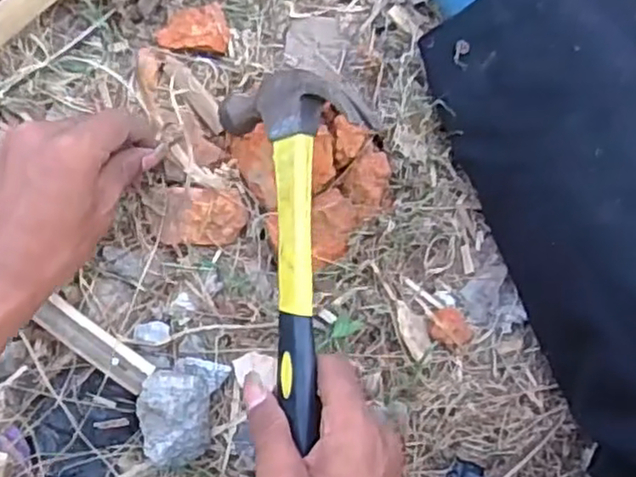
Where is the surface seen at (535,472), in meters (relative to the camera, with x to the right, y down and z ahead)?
(0.129, 0.141, 0.410)

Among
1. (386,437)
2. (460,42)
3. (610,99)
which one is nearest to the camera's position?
(386,437)

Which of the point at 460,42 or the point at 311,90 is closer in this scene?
the point at 311,90

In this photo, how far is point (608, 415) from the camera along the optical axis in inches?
14.38

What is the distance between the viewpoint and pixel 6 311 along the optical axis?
1.047 feet

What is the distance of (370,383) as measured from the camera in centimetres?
40.5

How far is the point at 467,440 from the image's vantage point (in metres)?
0.41

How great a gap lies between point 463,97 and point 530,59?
40 millimetres

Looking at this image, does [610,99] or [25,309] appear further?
[610,99]

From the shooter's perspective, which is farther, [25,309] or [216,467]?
[216,467]

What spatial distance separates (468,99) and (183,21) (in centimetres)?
18.4

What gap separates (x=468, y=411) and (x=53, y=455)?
25.2 centimetres

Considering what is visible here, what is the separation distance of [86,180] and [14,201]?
0.04 m

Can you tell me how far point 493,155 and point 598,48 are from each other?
74 mm

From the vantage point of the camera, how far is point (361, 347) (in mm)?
417

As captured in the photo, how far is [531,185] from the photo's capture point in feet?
1.25

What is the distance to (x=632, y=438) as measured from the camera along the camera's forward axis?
35.4 cm

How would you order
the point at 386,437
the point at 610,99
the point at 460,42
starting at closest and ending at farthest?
1. the point at 386,437
2. the point at 610,99
3. the point at 460,42

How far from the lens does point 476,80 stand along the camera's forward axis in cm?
40.5

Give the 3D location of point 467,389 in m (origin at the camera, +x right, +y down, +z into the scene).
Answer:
(0.090, 0.092, 0.416)

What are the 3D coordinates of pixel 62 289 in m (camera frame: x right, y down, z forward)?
(-0.161, 0.032, 0.416)

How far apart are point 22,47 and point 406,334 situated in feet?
0.98

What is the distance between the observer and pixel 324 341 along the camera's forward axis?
1.335 ft
